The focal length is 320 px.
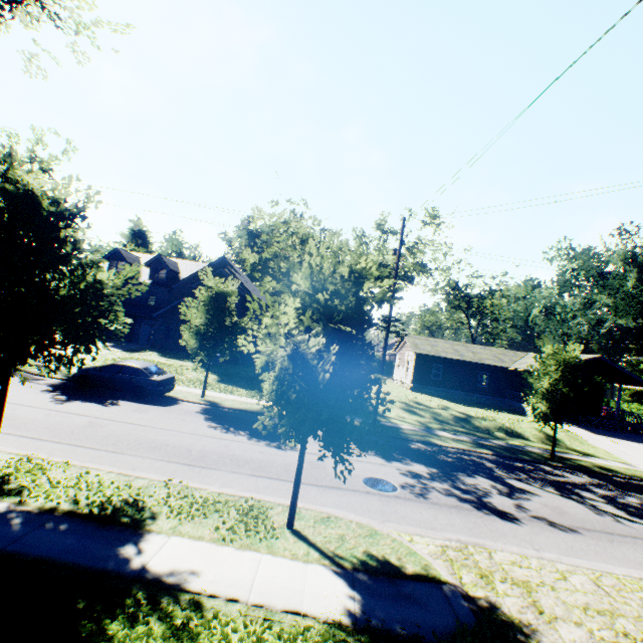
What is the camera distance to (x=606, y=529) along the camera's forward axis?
966 cm

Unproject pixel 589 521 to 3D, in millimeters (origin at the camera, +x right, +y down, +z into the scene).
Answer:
(8367, 6264, 10047)

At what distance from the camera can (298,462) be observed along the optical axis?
7.01m

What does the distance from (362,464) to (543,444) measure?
53.4ft

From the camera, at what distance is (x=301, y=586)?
211 inches

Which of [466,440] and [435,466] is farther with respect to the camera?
[466,440]

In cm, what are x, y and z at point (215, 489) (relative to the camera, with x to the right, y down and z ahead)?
(-266, 422, 807)

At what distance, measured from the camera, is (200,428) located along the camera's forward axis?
42.8ft

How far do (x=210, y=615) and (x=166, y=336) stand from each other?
33271mm

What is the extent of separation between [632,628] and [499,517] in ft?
11.9

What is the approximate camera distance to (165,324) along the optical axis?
33875mm

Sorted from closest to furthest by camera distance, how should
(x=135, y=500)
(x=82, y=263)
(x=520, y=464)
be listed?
1. (x=135, y=500)
2. (x=82, y=263)
3. (x=520, y=464)

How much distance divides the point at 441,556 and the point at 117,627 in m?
6.02

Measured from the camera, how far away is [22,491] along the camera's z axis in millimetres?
6641

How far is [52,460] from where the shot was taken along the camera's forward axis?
8148 mm

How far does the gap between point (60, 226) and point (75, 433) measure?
6.70 metres

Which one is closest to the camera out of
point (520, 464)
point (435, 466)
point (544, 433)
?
point (435, 466)

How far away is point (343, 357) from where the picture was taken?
5953mm

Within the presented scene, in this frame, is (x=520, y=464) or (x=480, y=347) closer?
(x=520, y=464)

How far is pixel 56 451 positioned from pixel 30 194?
681 cm

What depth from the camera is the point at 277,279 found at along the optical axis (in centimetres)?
7944

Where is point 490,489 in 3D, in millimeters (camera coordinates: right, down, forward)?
(6027, 5991, 11445)
